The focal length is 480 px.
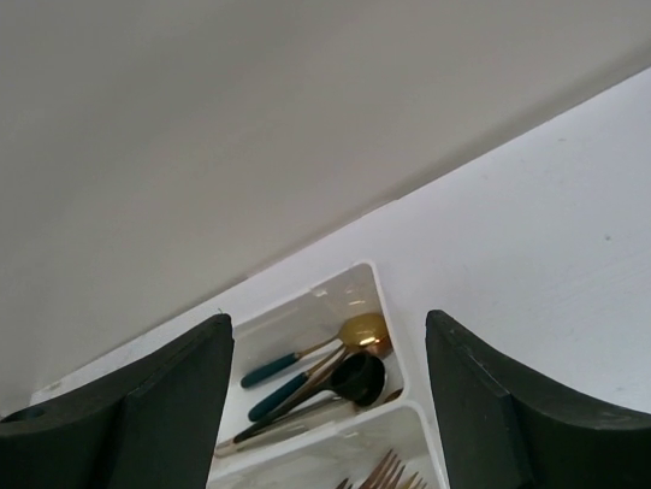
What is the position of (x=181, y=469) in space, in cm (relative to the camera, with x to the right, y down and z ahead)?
(-3.1, 4.8, 10.1)

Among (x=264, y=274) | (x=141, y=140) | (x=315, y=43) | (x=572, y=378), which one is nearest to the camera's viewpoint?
(x=572, y=378)

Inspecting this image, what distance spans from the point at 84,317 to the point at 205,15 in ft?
1.457

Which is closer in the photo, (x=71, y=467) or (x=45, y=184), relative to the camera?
(x=71, y=467)

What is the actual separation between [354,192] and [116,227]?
27.7cm

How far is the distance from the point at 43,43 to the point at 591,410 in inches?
18.31

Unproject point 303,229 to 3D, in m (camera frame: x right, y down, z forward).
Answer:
(-0.027, -0.019, 0.606)

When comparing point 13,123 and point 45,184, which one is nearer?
point 13,123

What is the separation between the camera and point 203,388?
11.8cm

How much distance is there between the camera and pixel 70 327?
0.662 meters

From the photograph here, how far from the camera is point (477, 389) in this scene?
0.088m

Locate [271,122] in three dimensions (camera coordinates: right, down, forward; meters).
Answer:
(-0.054, -0.123, 0.488)

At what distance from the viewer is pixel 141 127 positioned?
0.467 m

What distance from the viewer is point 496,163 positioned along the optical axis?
53.6 cm

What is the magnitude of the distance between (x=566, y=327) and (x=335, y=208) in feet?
0.972

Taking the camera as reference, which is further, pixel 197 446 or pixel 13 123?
pixel 13 123

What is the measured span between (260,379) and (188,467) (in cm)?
42.5

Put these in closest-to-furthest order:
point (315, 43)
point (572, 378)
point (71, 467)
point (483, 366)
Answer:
1. point (71, 467)
2. point (483, 366)
3. point (572, 378)
4. point (315, 43)

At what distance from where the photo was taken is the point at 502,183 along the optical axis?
0.516 m

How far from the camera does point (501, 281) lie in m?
0.454

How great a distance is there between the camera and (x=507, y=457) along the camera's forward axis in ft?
0.235

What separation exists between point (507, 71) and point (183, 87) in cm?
32.5

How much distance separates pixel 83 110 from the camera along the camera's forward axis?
44.4 centimetres
